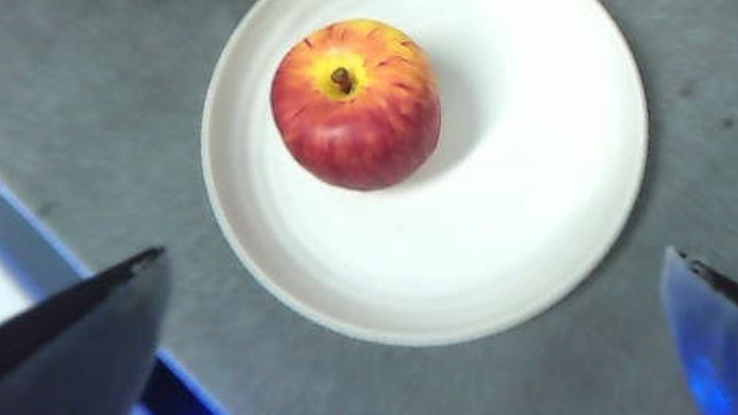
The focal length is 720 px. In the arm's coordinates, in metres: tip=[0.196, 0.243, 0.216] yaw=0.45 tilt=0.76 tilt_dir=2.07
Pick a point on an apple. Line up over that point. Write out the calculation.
Apple: pixel (353, 90)
Spot straight below the gripper: (448, 375)
Gap right in the picture ~ -0.038 m
Gap up in the picture ~ 0.101 m
Picture right, in the arm's axes = (cos(yaw), sin(yaw)) = (cos(0.45), sin(0.45)) = (0.900, 0.435)
Picture up, in the arm's axes = (-sin(yaw), cos(yaw)) = (-0.435, 0.900)
Move = gap right * picture right + gap up * picture up = -0.038 * (0.900, 0.435) + 0.101 * (-0.435, 0.900) = (-0.078, 0.074) m
Goal = tip + move = (0.196, 0.243) + (-0.078, 0.074) = (0.118, 0.317) m
Distance to move = sqrt((-0.078)**2 + 0.074**2) = 0.108 m
Already lined up (within 0.02 m)? 0.108 >= 0.02, so no
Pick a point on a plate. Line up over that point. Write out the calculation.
Plate: pixel (446, 257)
Spot straight below the gripper: (448, 375)
Gap right in the picture ~ -0.001 m
Gap up in the picture ~ 0.051 m
Picture right, in the arm's axes = (cos(yaw), sin(yaw)) = (cos(0.45), sin(0.45)) = (0.900, 0.435)
Picture up, in the arm's axes = (-sin(yaw), cos(yaw)) = (-0.435, 0.900)
Move = gap right * picture right + gap up * picture up = -0.001 * (0.900, 0.435) + 0.051 * (-0.435, 0.900) = (-0.023, 0.045) m
Goal = tip + move = (0.196, 0.243) + (-0.023, 0.045) = (0.173, 0.288) m
Distance to move = sqrt((-0.023)**2 + 0.045**2) = 0.051 m
Already lined up (within 0.02 m)? 0.051 >= 0.02, so no
